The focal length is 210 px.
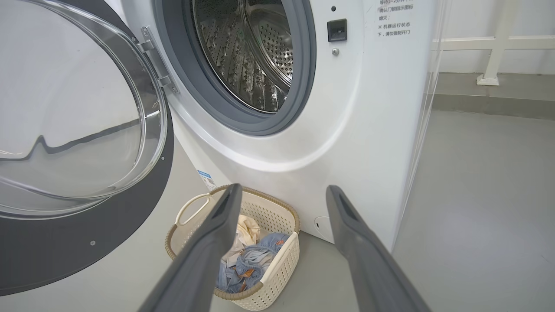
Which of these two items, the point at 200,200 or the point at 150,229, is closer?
the point at 200,200

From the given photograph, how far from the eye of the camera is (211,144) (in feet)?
1.681

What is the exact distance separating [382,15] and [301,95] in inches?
5.47

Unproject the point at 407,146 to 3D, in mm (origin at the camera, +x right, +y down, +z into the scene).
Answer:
(153, -10, 251)

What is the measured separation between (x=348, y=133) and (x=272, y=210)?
29.7 centimetres

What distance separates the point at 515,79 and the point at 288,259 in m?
1.078

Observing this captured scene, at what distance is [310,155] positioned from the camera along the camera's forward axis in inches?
14.35

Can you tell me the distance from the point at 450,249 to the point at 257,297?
16.16 inches

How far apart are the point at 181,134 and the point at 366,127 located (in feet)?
1.584

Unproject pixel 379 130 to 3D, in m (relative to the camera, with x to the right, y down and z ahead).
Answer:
(0.123, -0.030, 0.258)

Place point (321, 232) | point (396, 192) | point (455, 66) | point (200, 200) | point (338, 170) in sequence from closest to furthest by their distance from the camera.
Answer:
1. point (396, 192)
2. point (338, 170)
3. point (321, 232)
4. point (200, 200)
5. point (455, 66)

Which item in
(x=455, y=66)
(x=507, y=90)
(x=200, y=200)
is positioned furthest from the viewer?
(x=455, y=66)

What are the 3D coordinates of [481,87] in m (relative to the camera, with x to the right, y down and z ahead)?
(0.765, -0.256, 0.773)

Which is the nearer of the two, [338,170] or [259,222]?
[338,170]

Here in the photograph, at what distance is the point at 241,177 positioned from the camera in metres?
0.534

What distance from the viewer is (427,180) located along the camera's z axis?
1.962ft

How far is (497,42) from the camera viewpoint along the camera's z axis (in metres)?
0.702

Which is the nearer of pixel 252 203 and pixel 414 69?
pixel 414 69

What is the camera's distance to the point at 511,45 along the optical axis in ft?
2.263

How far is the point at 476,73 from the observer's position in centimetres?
83.4

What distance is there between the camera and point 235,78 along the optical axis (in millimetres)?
576

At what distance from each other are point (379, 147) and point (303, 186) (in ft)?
0.580

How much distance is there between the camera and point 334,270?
46.5 cm
